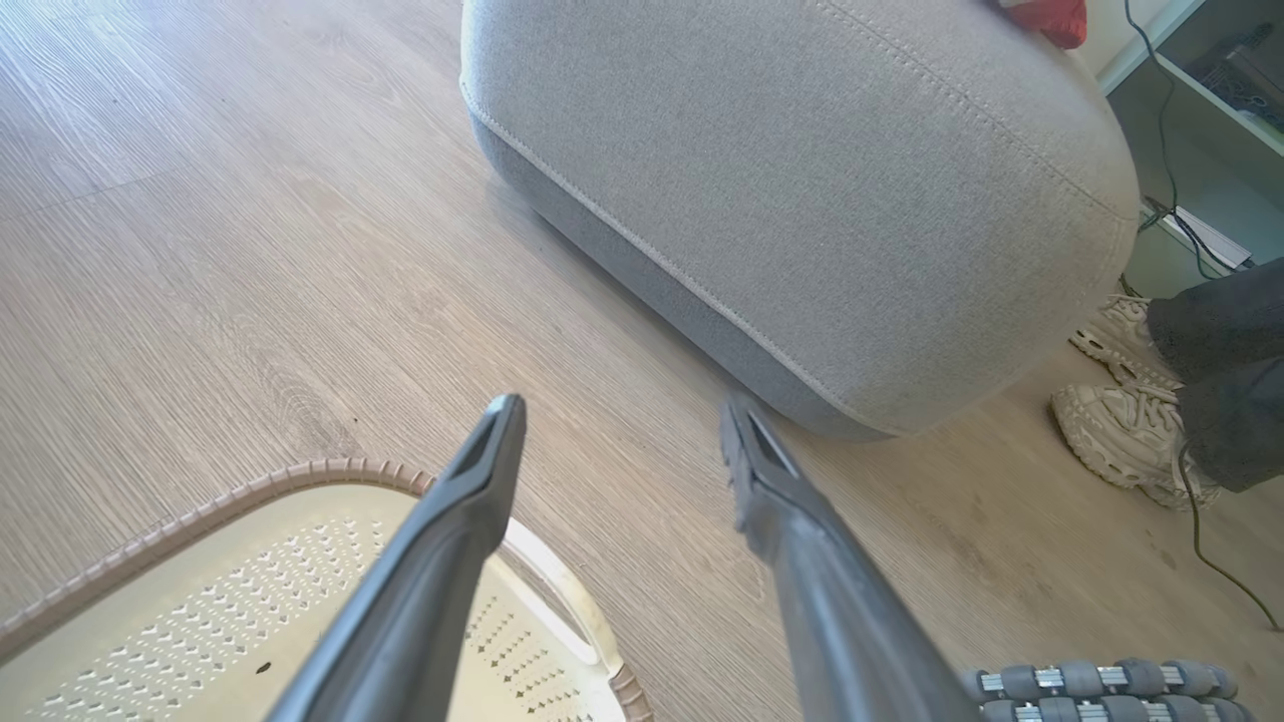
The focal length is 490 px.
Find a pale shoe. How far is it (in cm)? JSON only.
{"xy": [1111, 337], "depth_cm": 86.0}
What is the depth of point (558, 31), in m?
0.386
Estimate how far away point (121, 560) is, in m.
0.171
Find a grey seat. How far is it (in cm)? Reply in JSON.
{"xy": [831, 166], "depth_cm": 32.8}
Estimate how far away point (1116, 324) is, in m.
0.854
